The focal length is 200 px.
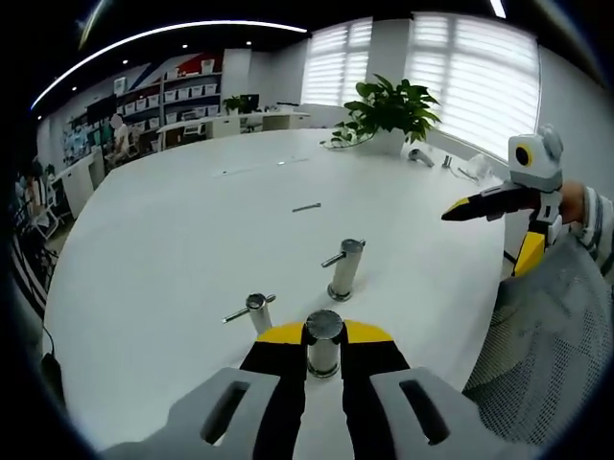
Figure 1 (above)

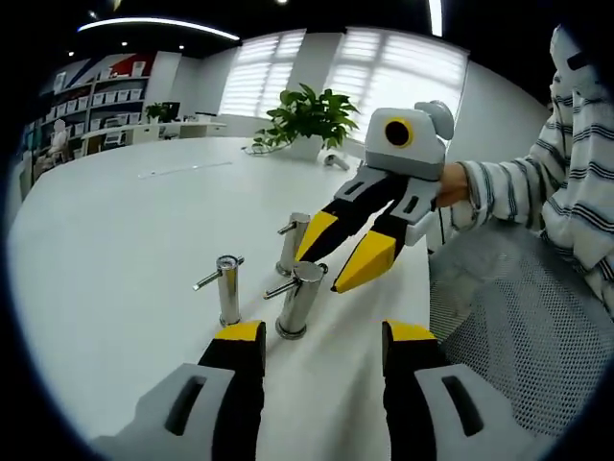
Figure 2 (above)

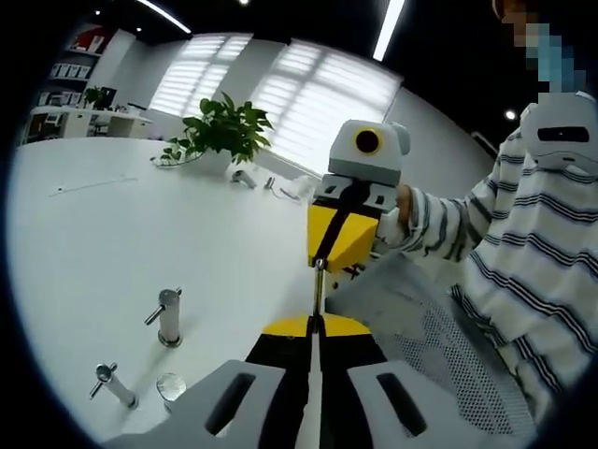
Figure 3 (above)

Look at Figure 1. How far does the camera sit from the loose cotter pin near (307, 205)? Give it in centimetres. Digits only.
35.5
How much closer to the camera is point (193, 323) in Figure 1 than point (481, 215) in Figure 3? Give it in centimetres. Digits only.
10.7
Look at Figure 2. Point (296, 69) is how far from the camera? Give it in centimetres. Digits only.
232.8
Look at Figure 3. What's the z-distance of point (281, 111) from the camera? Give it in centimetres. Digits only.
224.4
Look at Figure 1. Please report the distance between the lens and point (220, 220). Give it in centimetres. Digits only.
29.3
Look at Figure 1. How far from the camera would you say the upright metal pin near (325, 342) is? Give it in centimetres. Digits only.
9.7
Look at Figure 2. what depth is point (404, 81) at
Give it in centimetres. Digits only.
182.2
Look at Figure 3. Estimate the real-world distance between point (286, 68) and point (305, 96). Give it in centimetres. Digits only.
57.3
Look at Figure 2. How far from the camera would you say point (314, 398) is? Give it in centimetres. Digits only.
10.5
